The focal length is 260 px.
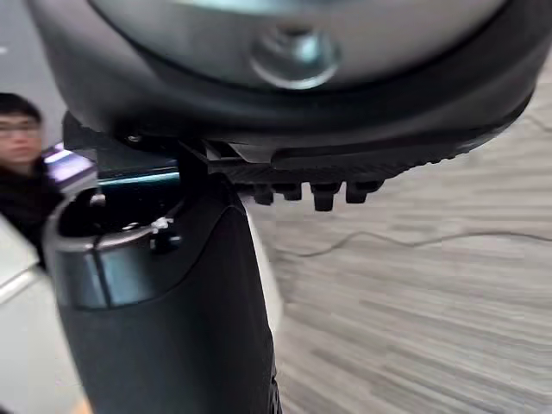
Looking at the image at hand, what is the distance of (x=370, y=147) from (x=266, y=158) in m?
0.029

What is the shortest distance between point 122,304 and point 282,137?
0.049 metres

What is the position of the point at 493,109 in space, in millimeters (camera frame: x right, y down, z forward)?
(47, -23, 57)

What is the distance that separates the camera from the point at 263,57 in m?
0.048

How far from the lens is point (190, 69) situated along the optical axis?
0.048 m

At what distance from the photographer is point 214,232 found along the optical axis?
6.5 centimetres

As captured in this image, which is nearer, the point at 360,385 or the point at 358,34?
the point at 358,34

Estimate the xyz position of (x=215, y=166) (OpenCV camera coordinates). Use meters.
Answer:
(-0.021, -0.014, 0.082)

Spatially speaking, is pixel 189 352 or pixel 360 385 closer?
pixel 189 352

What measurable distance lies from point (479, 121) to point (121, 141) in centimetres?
8.4

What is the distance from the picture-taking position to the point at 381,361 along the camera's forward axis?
757mm

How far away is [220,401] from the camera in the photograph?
0.065 metres

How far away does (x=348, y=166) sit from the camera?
0.083 m

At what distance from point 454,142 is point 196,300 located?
0.075 m

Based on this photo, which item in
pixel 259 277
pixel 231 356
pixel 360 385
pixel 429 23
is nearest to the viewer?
pixel 429 23

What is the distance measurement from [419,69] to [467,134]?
0.024m

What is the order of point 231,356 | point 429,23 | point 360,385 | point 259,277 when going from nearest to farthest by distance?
point 429,23, point 231,356, point 259,277, point 360,385

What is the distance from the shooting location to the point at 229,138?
6.2cm

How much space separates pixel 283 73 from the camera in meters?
0.051

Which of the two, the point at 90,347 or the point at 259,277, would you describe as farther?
the point at 259,277

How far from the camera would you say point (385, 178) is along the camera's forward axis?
0.094 m

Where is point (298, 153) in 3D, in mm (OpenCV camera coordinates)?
(5, -16, 73)

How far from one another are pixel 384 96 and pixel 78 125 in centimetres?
6.9
